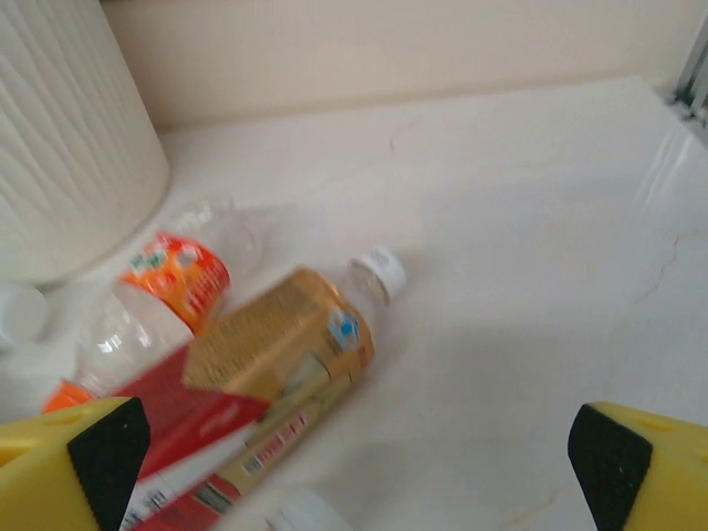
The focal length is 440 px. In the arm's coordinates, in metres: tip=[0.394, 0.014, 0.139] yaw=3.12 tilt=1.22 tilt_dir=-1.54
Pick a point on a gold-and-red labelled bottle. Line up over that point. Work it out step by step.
Gold-and-red labelled bottle: at (277, 376)
Spot straight below the gripper: below the image
Gap right in the image ≈ -0.042 m
Gap up in the image ≈ 0.051 m
Image right, in the arm's axes = (cos(yaw), sin(yaw)) = (cos(3.12), sin(3.12)) = (-1.000, 0.022)
Image up, in the arm's axes = (-sin(yaw), cos(yaw)) = (-0.022, -1.000)
Move = gap right × image right + gap up × image up = -0.042 × (-1.000, 0.022) + 0.051 × (-0.022, -1.000) = (0.041, -0.052) m
Target = tip + move = (0.394, 0.014) + (0.041, -0.052) = (0.435, -0.038) m
Distance to move = √(0.041² + (-0.052)²) = 0.066 m
Lined up before moving (within 0.02 m)? 0.066 ≥ 0.02, so no
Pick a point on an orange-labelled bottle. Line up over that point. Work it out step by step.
Orange-labelled bottle: at (166, 300)
Spot straight below the gripper: below the image
Gap right in the image ≈ -0.114 m
Gap up in the image ≈ 0.106 m
Image right, in the arm's axes = (cos(yaw), sin(yaw)) = (cos(3.12), sin(3.12)) = (-1.000, 0.022)
Image up, in the arm's axes = (-sin(yaw), cos(yaw)) = (-0.022, -1.000)
Move = gap right × image right + gap up × image up = -0.114 × (-1.000, 0.022) + 0.106 × (-0.022, -1.000) = (0.112, -0.109) m
Target = tip + move = (0.394, 0.014) + (0.112, -0.109) = (0.506, -0.095) m
Distance to move = √(0.112² + (-0.109)²) = 0.156 m
Lined up before moving (within 0.02 m)? 0.156 ≥ 0.02, so no
